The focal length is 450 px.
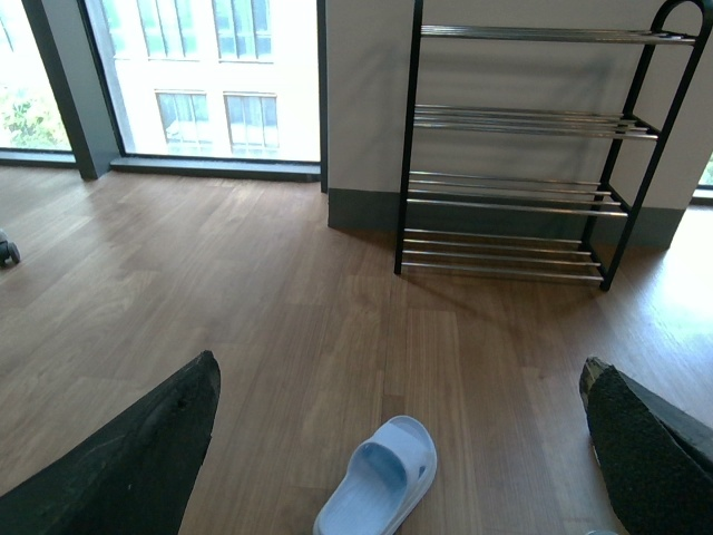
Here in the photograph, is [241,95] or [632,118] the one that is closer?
[632,118]

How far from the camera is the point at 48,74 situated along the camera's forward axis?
60.40 inches

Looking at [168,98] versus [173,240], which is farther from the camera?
[168,98]

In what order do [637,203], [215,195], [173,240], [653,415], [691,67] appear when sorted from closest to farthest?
[653,415] → [691,67] → [637,203] → [173,240] → [215,195]

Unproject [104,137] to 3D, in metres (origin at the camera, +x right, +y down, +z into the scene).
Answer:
(-0.986, -0.530, 1.722)

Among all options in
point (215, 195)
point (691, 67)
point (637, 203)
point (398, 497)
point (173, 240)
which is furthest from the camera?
point (215, 195)

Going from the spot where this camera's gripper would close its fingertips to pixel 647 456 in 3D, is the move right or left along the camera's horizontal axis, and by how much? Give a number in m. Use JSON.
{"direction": "right", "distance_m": 0.042}

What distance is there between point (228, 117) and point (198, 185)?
40.9cm

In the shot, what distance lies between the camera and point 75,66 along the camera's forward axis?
156.1cm

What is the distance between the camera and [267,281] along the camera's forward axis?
103.6 centimetres

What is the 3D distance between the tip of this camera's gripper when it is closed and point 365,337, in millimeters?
765

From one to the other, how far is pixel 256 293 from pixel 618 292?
799mm

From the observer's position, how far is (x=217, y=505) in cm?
58.8

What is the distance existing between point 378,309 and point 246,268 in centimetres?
36.4

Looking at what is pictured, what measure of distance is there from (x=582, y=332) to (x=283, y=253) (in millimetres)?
715

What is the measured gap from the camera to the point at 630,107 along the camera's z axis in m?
1.008

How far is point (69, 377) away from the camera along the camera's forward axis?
77.5 centimetres

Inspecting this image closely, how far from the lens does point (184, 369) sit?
0.091 meters

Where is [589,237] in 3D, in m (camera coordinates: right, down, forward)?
(0.636, -0.097, 1.207)

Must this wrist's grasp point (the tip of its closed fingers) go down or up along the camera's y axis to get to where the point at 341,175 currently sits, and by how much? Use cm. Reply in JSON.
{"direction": "up", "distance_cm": 29.0}

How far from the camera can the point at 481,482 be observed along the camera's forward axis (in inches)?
24.12

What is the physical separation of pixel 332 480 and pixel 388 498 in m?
0.100

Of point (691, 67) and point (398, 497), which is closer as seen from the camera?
point (398, 497)

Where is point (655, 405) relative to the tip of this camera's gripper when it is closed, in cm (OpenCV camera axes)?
(4.6, 0.3, -2.1)

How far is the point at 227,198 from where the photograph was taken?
1.494 m

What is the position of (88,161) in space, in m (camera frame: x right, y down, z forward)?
(-1.024, -0.429, 1.684)

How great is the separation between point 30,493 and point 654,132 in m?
1.152
